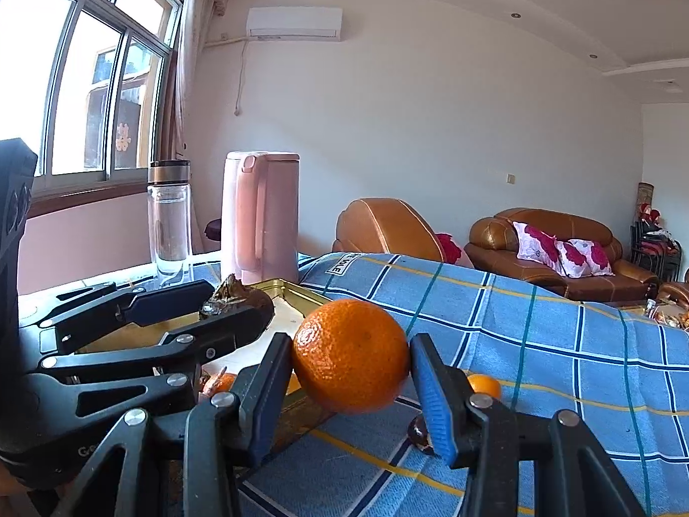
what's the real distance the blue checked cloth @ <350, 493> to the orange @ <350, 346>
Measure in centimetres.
14
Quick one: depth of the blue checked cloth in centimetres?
16
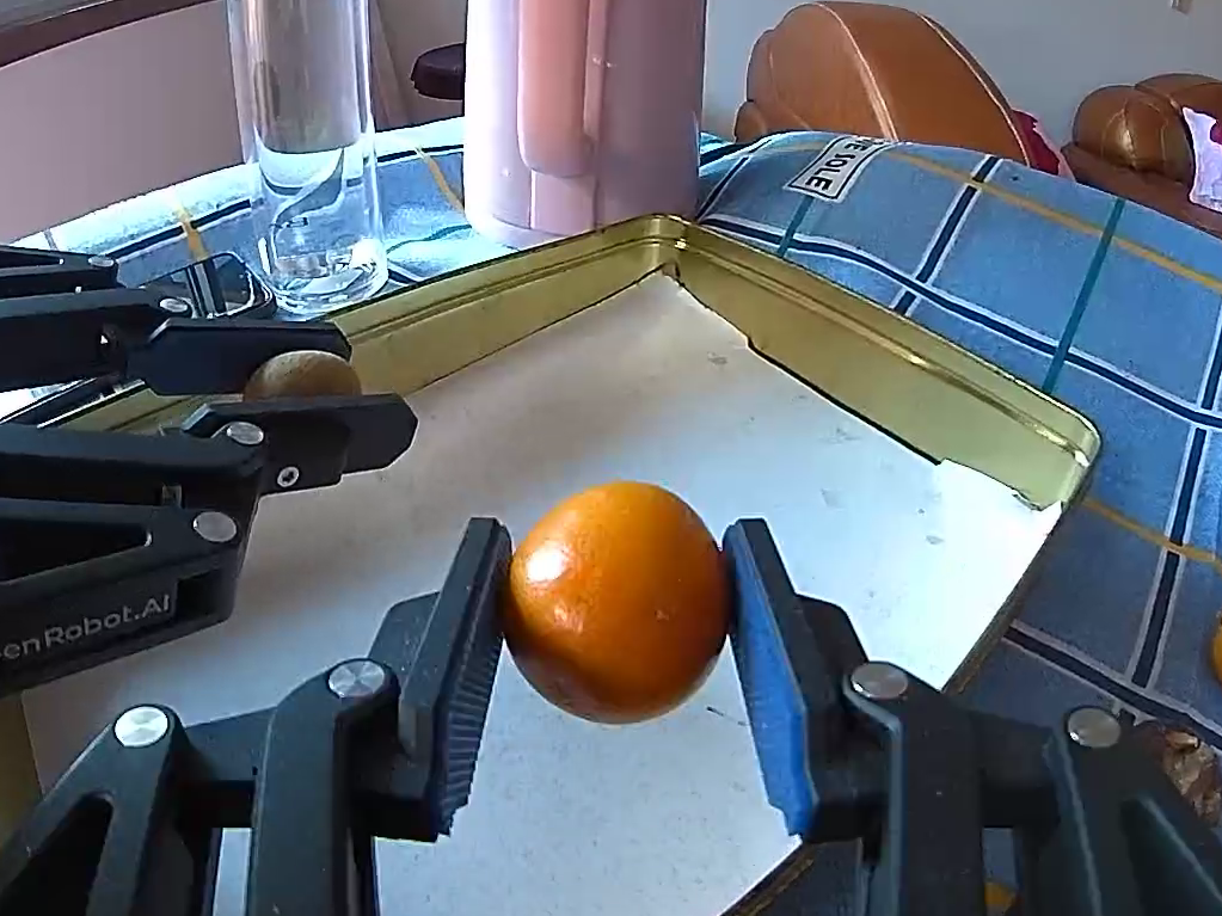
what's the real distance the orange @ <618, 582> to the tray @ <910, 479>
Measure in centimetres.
16
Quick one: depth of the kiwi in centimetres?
16
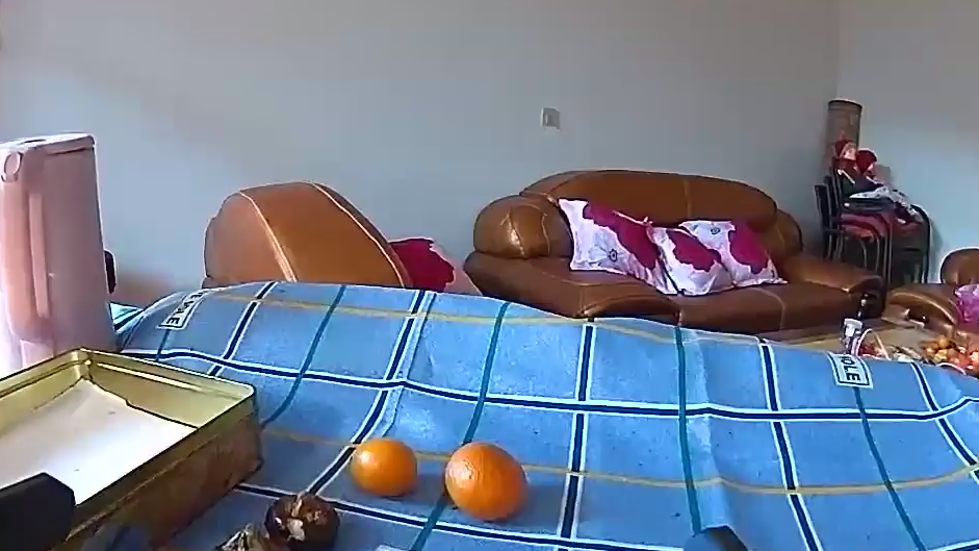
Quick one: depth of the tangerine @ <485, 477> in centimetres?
35
